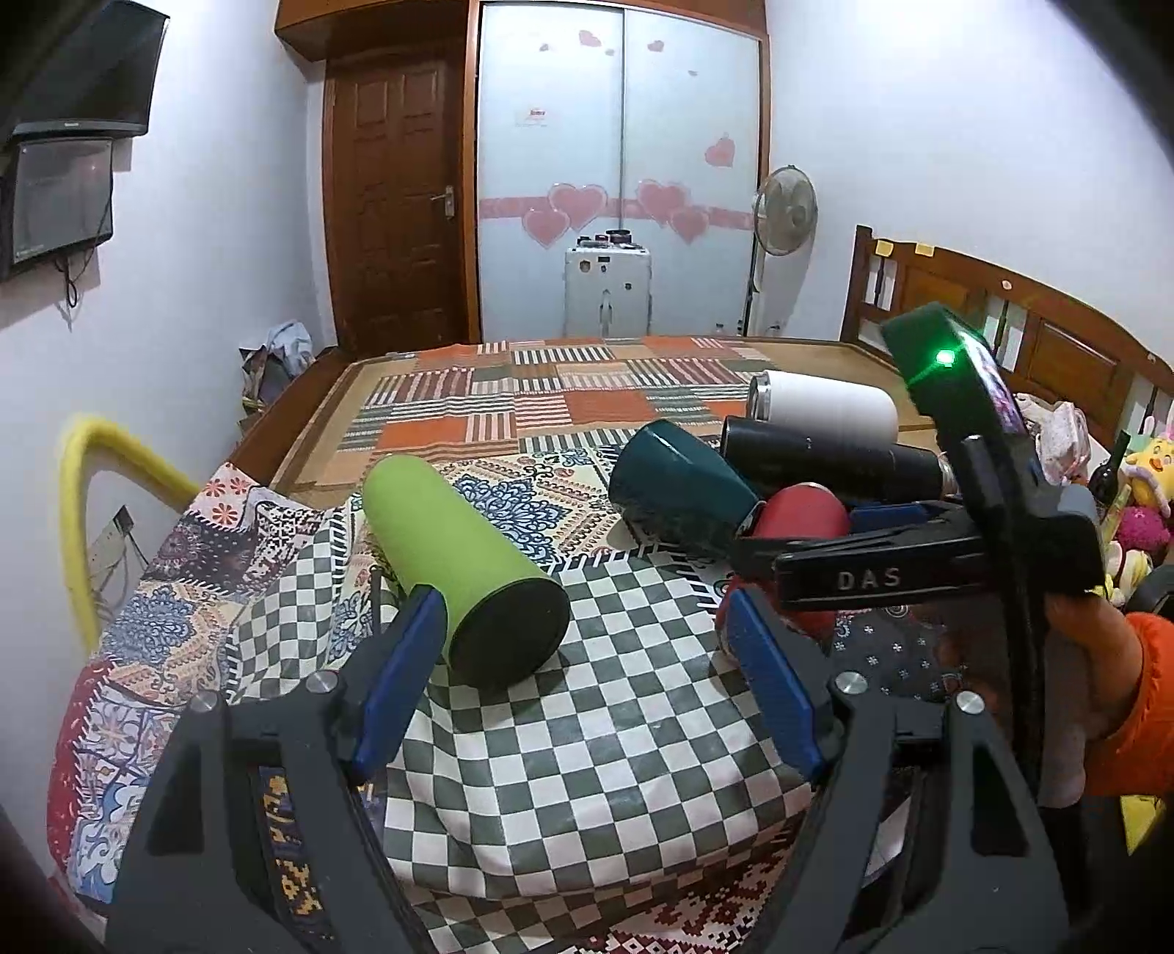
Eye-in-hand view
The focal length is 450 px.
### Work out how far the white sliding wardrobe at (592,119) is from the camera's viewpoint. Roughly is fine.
About 165 cm.

